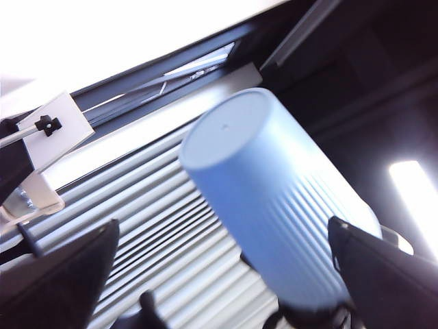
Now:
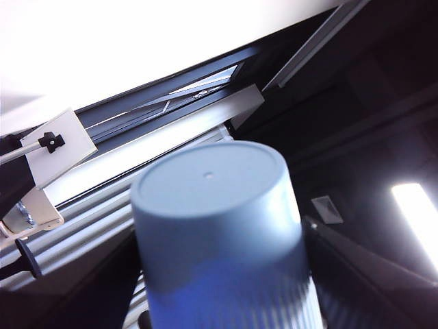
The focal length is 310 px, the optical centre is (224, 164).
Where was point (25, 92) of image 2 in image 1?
[19, 75]
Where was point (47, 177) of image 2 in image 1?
[46, 160]
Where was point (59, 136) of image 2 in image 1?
[56, 119]
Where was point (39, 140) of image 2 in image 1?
[35, 123]
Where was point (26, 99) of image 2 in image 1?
[20, 83]
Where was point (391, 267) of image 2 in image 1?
on the gripper
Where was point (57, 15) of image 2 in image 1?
out of view
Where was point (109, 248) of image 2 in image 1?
on the gripper
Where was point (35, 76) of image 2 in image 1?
[28, 58]
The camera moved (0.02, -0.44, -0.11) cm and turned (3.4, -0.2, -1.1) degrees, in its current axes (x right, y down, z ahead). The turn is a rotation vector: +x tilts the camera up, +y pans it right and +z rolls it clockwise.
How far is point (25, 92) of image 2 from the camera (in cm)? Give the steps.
Match in image 1: (19, 75)
Lens distortion: small
Without the rotation = (19, 75) rotated by (-3.4, 0.2, 1.1) degrees = (25, 91)
Disparity in y = 91 - 92 = -1 px, too small to triangulate
Depth by eye ≈ 118.7 cm
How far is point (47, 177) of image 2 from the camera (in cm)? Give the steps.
Match in image 1: (46, 160)
Lens distortion: small
Without the rotation = (46, 160) rotated by (-3.4, 0.2, 1.1) degrees = (47, 175)
Disparity in y = 175 - 177 = -2 px, too small to triangulate
Depth by eye ≈ 94.5 cm
